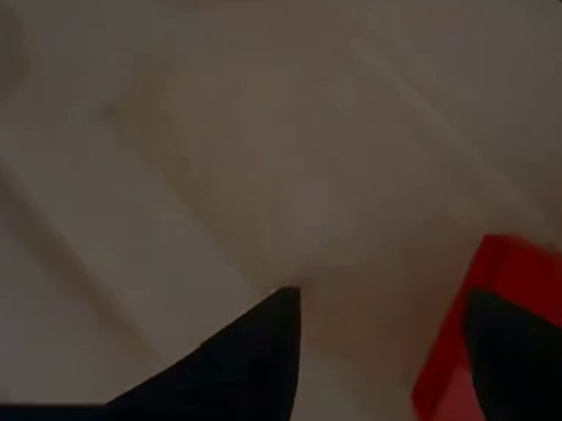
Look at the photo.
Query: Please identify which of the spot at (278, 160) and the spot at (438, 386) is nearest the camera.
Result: spot at (438, 386)
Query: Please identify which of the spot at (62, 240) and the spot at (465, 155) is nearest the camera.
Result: spot at (465, 155)
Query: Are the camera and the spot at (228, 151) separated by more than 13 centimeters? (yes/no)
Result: Yes
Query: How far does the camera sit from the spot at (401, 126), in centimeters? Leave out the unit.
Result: 17.1
